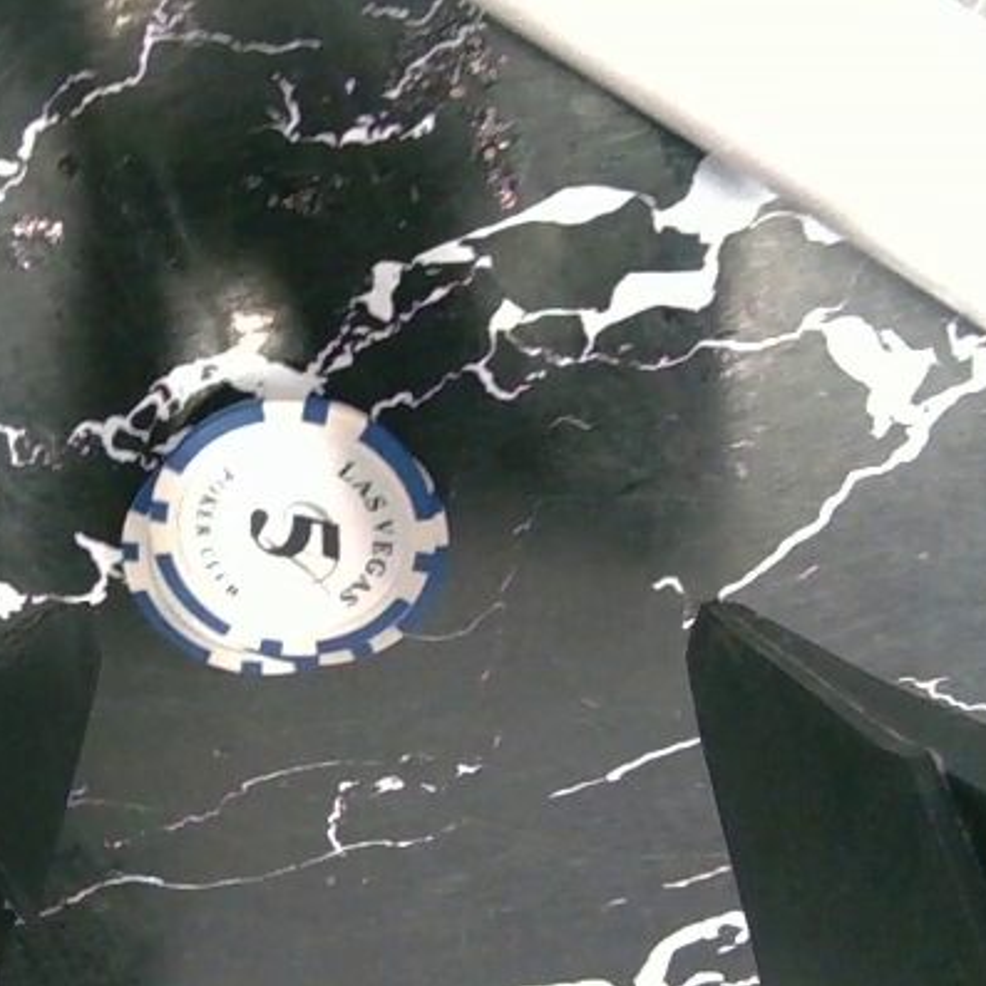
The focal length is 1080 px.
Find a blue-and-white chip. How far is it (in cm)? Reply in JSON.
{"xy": [289, 515], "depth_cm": 14.9}
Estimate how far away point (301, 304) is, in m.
0.146
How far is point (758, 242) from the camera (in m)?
0.141
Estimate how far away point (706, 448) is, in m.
0.154
